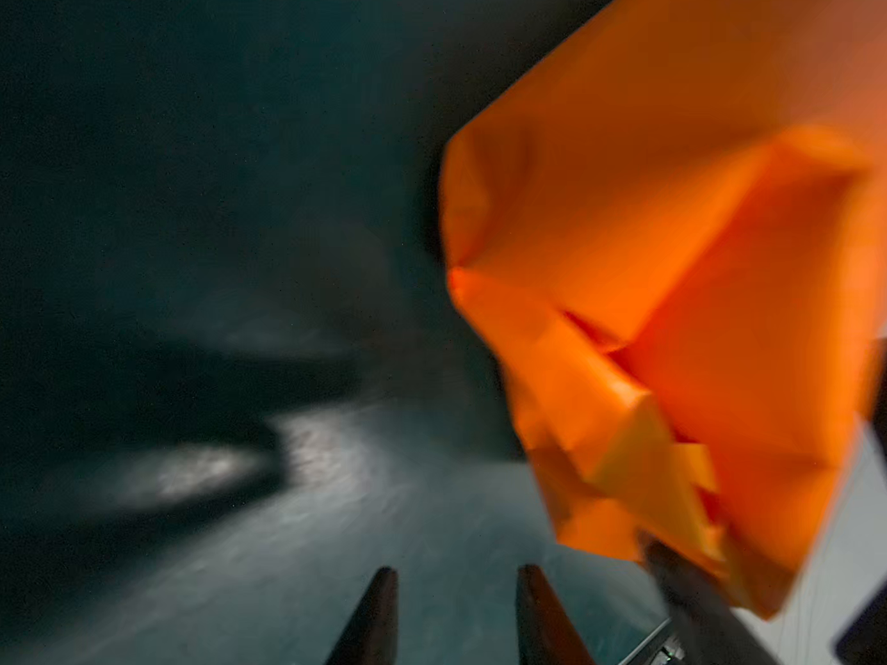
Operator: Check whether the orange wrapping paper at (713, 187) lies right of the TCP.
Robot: yes
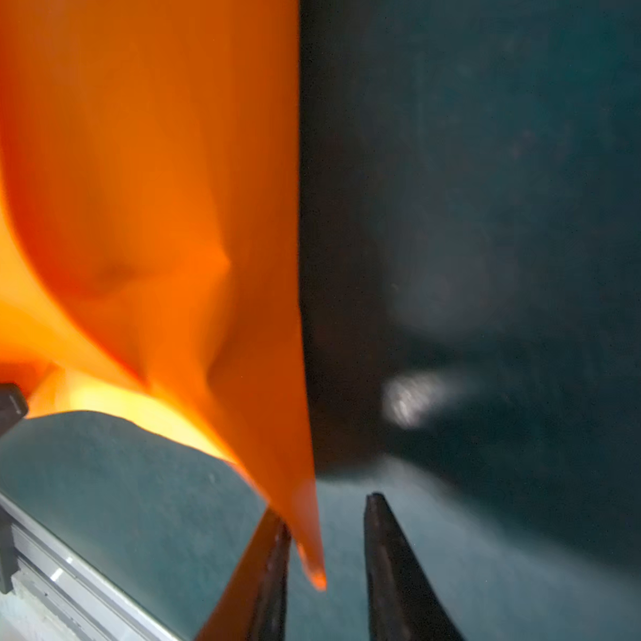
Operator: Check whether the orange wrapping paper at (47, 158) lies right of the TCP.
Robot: no
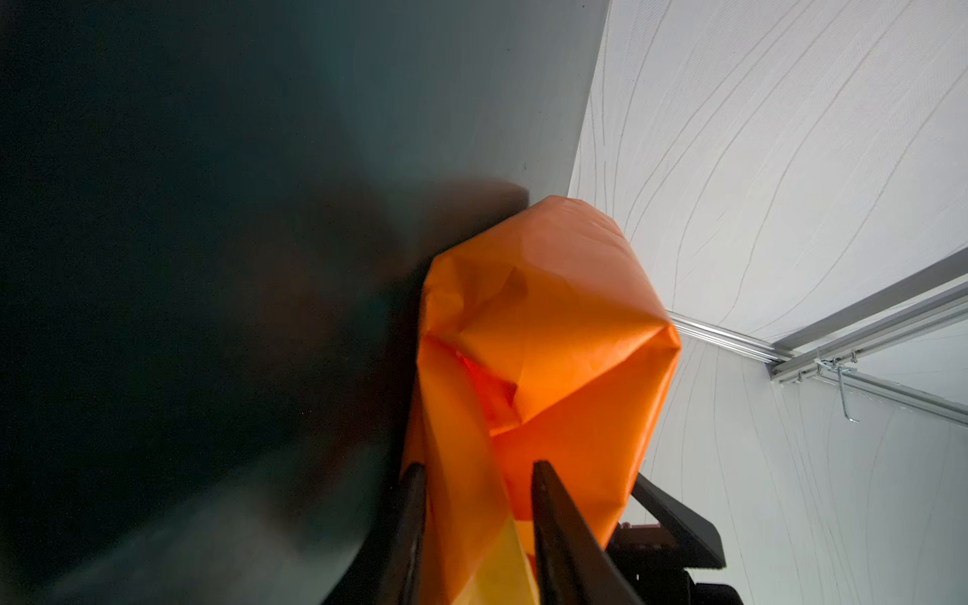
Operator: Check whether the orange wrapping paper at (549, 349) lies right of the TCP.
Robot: yes
